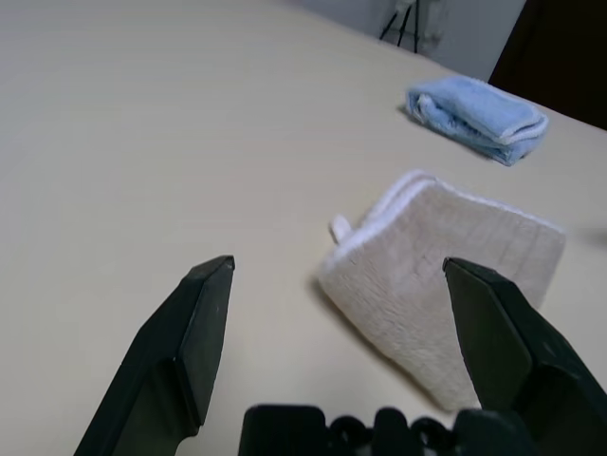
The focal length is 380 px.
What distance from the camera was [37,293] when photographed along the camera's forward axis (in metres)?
0.22

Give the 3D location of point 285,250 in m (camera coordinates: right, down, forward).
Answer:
(-0.013, 0.014, 0.273)

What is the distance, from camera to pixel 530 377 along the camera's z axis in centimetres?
7.2

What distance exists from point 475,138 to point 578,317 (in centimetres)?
24.5

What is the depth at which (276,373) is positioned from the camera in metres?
0.20

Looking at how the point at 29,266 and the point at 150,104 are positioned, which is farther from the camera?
the point at 150,104

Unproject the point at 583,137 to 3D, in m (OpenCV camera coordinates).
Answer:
(0.423, -0.141, 0.550)

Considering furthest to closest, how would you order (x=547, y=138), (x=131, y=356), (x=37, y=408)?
(x=547, y=138) > (x=37, y=408) > (x=131, y=356)

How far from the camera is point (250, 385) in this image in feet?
0.63

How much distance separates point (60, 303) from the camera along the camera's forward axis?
213 mm

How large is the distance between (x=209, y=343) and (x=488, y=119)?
42.9cm

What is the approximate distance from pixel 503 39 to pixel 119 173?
6.458ft

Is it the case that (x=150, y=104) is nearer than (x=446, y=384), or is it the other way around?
(x=446, y=384)

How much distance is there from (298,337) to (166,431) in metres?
0.14

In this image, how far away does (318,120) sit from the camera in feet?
1.48

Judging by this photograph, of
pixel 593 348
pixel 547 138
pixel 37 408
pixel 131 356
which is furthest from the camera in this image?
pixel 547 138

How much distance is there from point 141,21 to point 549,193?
707 mm

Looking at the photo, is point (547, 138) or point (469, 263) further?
point (547, 138)

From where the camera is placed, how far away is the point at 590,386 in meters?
0.07

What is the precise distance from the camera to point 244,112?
1.432 ft

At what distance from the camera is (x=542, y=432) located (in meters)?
0.07

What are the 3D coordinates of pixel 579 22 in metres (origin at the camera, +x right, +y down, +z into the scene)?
(1.124, -0.847, 1.483)

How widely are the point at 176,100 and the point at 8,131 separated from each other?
170 millimetres
